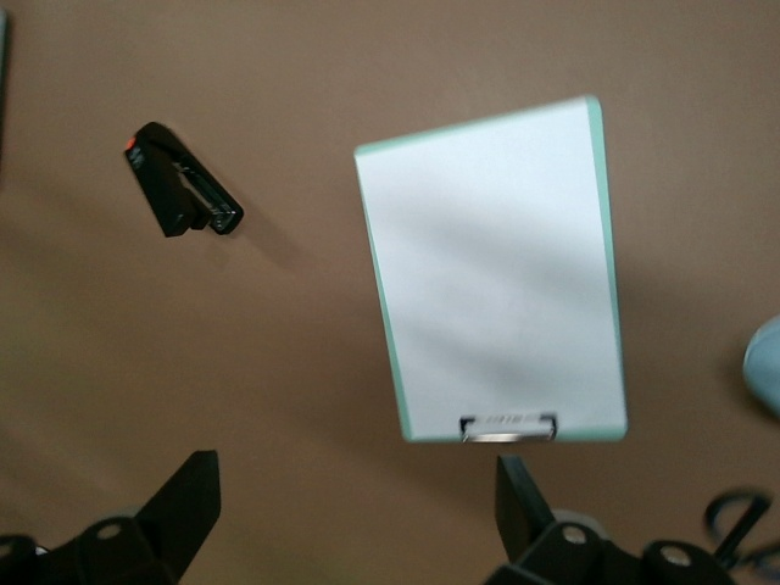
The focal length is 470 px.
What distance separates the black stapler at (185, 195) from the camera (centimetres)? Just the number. 45.0
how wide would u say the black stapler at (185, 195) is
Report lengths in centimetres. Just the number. 11.4
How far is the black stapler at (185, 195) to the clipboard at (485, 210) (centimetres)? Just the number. 28.5
